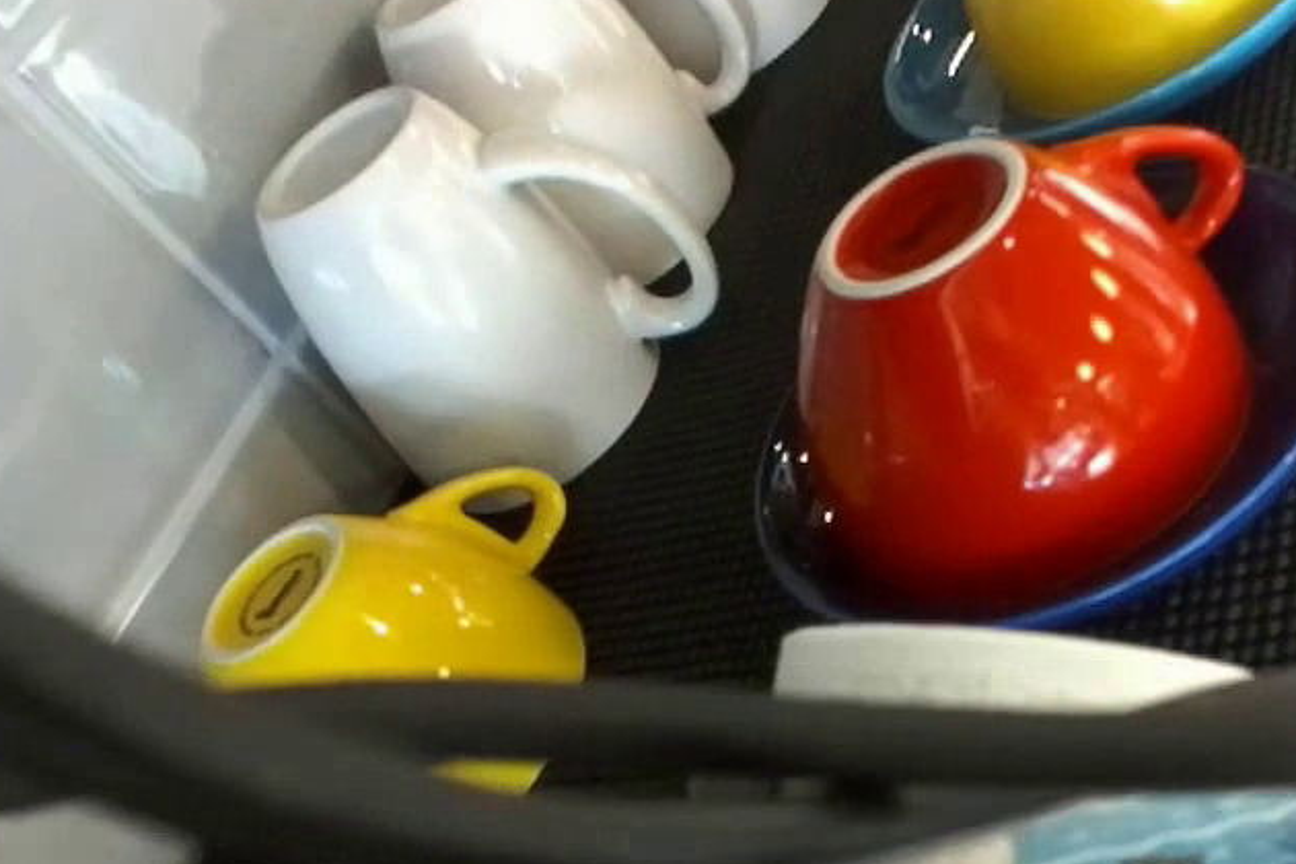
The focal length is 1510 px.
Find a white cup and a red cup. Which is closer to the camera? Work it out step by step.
White cup: at (474, 319), depth ≈ 41.6 cm
Red cup: at (1021, 365), depth ≈ 28.1 cm
Compare the depths: 28.1 < 41.6
Closer to the camera: red cup
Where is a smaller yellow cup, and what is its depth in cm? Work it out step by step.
Position in the image: (373, 597)
Edges: (225, 582), (530, 575)
Size in pixels = √((530 − 225)² + (582 − 575)²) = 305 px
Real size ≈ 7.4 cm
Depth = focal length × real size ÷ size in pixels = 1510 × 7.4 ÷ 305 = 36.6 cm
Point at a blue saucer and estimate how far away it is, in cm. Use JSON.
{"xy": [1286, 262], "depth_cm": 31.0}
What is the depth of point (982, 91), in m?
0.409
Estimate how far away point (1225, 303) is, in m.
0.303
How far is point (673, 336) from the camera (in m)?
0.460
